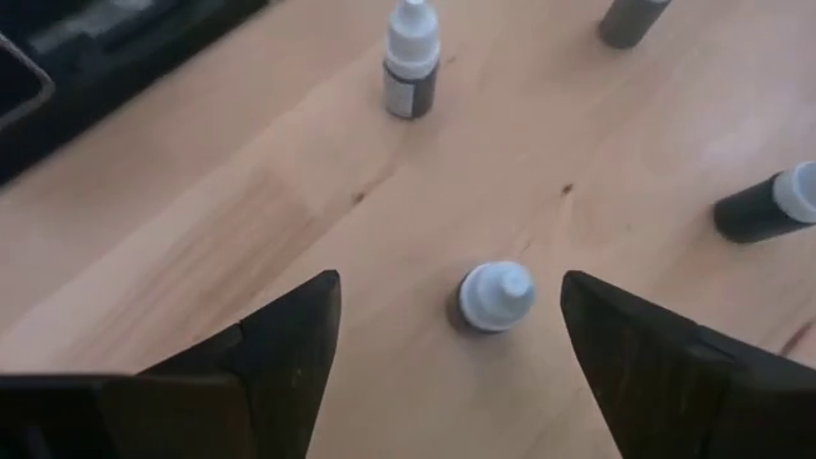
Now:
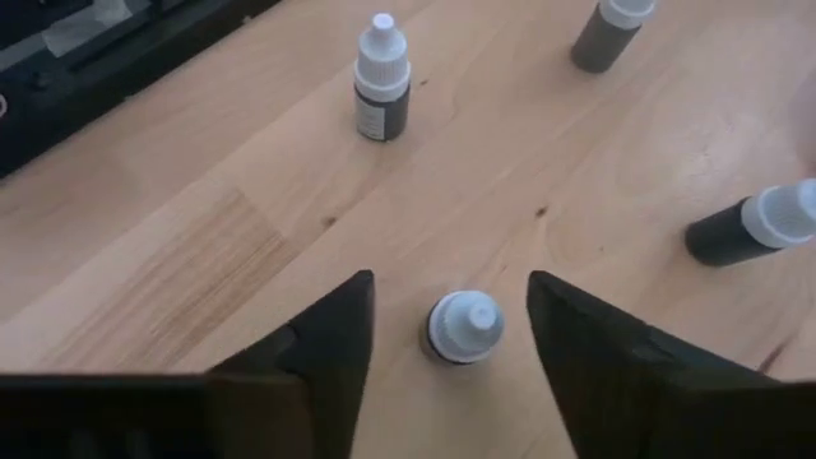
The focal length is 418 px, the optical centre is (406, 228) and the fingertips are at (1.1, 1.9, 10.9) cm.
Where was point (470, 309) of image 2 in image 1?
[503, 278]
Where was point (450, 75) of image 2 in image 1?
[477, 52]
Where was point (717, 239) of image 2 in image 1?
[746, 215]
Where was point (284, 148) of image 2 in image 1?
[313, 127]
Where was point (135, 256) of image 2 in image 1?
[169, 236]
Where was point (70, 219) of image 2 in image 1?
[108, 198]
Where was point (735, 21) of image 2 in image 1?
out of view
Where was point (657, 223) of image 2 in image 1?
[684, 200]
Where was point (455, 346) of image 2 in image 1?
[487, 315]
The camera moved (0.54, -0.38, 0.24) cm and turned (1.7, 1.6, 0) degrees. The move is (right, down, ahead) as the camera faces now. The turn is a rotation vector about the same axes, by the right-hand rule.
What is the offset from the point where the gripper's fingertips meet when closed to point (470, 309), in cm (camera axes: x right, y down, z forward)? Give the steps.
In image 1: (503, 278)
Lens distortion: small
With the camera's turn undone = (503, 278) rotated by (-1.7, -1.6, 0) degrees = (491, 290)
Shift in x = 491 - 470 = 21 px
Pixels from centre = 491 - 406 = 85 px
Depth = (focal length * move right - pixels from centre * move ahead) / shift = (418 * 0.54 - 85 * 0.24) / 21 = (225.72 - 20.4) / 21 = 205.32 / 21 = 9.8 cm
Right of the camera = (x - centre x) * depth / focal length = (470 - 406) * 9.8 / 418 = 1.5 cm
Down from the camera = (y - centre y) * depth / focal length = (309 - 228) * 9.8 / 418 = 1.9 cm
Offset = (right, down, depth) - fingertips = (1.5, 1.9, 9.8) - (1.1, 1.9, 10.9) = (0.4, 0.0, -1.1) cm
Between the fingers? yes
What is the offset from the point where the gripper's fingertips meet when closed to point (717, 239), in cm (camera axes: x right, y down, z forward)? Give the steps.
In image 1: (746, 215)
Lens distortion: small
With the camera's turn undone = (746, 215) rotated by (-1.7, -1.6, 0) degrees = (727, 228)
Shift in y = 228 - 239 = -11 px
Pixels from centre = 228 - 228 = 0 px
Depth = (focal length * move down - pixels from centre * move ahead) / shift = (418 * (-0.38) - 0 * 0.24) / (-11) = (-158.84 - 0) / (-11) = -158.84 / (-11) = 14.4 cm
Right of the camera = (x - centre x) * depth / focal length = (717 - 406) * 14.4 / 418 = 10.7 cm
Down from the camera = (y - centre y) * depth / focal length = (239 - 228) * 14.4 / 418 = 0.4 cm
Offset = (right, down, depth) - fingertips = (10.7, 0.4, 14.4) - (1.1, 1.9, 10.9) = (9.6, -1.5, 3.5) cm
Between the fingers? no
